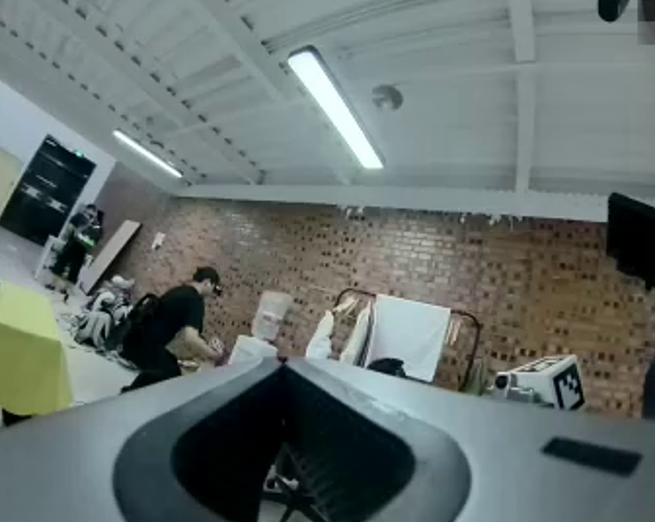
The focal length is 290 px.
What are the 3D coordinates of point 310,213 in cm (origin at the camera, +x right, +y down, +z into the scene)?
(-18.3, -54.4, 335.0)

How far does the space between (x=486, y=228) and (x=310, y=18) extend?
2.13 metres

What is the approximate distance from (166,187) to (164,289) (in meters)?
2.00

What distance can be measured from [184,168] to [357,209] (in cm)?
338.2

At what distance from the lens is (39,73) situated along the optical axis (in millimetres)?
2285

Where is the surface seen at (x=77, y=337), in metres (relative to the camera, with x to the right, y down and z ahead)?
(-2.610, 0.936, 2.492)

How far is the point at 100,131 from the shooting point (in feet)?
11.58

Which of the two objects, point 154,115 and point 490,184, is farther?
point 154,115

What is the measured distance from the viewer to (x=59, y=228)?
6.77 meters

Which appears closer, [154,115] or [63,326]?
[63,326]

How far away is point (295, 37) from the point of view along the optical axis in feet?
5.61

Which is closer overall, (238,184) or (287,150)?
(287,150)

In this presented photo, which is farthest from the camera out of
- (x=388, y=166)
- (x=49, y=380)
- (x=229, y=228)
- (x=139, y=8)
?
(x=229, y=228)

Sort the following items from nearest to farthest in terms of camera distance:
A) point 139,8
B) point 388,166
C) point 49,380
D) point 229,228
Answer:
point 49,380, point 139,8, point 388,166, point 229,228

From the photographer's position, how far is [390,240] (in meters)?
2.79

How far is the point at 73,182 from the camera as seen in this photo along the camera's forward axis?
6.79 metres

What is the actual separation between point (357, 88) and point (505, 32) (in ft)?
3.67

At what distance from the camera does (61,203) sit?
21.851 feet

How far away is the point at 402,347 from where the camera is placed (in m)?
2.02

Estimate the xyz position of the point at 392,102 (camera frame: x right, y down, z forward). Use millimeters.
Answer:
(420, -941, 1625)

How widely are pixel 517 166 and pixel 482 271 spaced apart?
871mm

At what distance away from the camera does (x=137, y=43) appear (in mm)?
1939

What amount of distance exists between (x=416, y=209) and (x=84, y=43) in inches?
142.44
